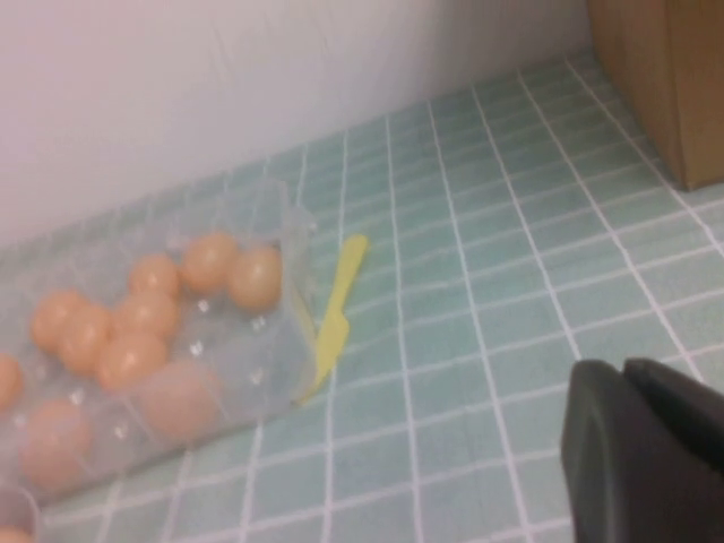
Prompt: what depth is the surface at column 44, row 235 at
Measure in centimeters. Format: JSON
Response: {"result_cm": 86.0}

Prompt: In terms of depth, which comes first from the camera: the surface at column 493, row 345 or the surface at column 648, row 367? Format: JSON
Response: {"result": "surface at column 648, row 367"}

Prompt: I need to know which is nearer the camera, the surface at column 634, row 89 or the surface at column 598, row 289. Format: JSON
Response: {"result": "surface at column 598, row 289"}

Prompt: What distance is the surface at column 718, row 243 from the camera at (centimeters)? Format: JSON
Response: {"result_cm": 39.0}

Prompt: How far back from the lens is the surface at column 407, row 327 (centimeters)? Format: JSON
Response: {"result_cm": 43.5}

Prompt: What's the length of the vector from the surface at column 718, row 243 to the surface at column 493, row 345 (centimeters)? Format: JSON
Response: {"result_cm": 13.9}

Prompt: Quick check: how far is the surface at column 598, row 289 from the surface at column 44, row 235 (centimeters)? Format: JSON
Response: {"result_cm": 70.4}

